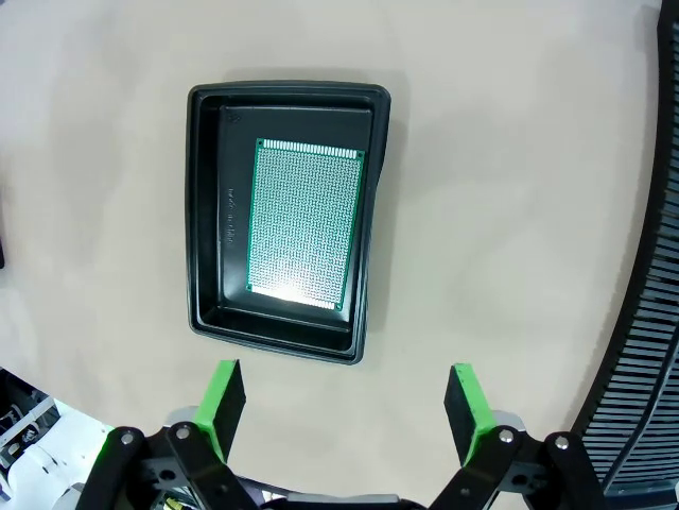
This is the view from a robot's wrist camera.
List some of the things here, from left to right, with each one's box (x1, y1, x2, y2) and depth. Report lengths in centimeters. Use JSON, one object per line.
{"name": "black plastic tray", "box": [186, 81, 390, 363], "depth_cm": 26.3}
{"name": "green perforated circuit board", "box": [246, 139, 365, 309], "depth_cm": 26.8}

